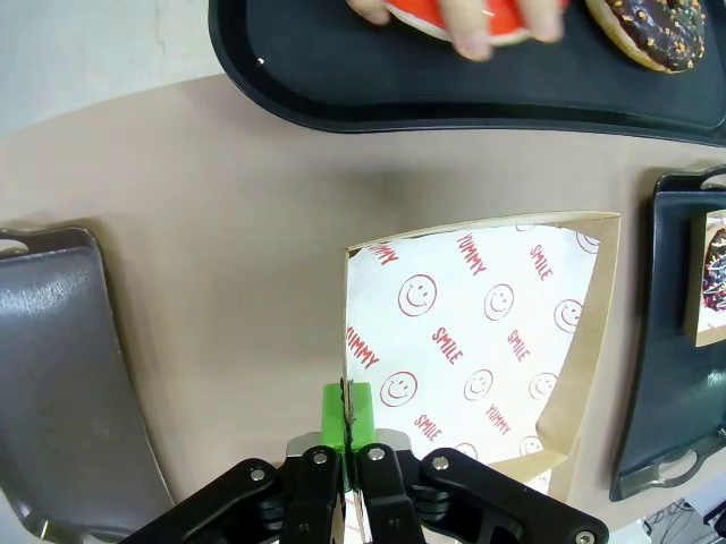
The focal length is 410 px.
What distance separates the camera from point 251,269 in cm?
32.6

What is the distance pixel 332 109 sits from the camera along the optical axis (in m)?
0.294

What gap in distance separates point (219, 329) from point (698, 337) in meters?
0.490

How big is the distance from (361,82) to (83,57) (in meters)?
0.256

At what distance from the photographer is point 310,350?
344 mm

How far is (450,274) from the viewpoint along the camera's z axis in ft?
0.521

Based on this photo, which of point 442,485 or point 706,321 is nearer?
point 442,485

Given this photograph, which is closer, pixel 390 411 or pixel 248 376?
pixel 390 411

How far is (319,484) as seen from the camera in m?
0.089

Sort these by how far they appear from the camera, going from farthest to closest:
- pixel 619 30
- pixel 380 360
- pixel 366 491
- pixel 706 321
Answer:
pixel 706 321
pixel 619 30
pixel 380 360
pixel 366 491

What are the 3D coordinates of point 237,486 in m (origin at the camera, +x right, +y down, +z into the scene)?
(-0.028, 0.050, 0.088)

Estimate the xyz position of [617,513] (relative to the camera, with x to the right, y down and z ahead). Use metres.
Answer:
(0.372, 0.332, 0.432)

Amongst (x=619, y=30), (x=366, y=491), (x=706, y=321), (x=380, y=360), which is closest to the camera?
(x=366, y=491)

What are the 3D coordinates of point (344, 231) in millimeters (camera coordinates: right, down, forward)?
(-9, -39, 326)

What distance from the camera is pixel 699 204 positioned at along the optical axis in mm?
339

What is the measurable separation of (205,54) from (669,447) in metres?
0.697

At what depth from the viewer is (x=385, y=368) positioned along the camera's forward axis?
0.533ft

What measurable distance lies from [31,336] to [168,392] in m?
0.162

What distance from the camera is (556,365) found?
0.198 m

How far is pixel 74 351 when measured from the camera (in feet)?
1.071

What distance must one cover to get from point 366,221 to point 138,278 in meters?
0.200

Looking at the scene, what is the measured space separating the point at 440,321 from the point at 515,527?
9.9 centimetres

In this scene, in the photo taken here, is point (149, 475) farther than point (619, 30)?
Yes
